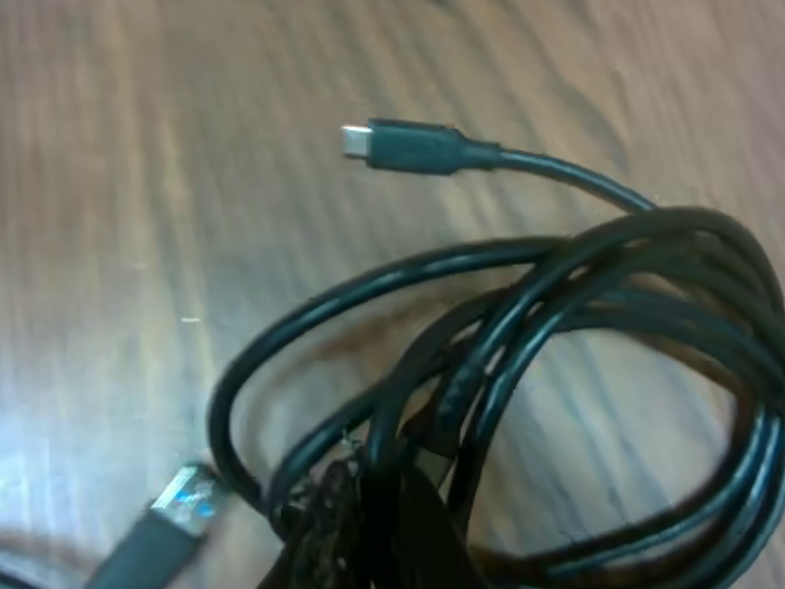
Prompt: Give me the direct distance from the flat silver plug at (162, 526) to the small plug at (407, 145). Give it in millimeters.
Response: 112 millimeters

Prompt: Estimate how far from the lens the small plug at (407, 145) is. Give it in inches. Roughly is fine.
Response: 6 inches

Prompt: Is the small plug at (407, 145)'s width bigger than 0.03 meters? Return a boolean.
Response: false

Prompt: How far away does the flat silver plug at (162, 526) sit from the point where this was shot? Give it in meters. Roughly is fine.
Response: 0.14 meters

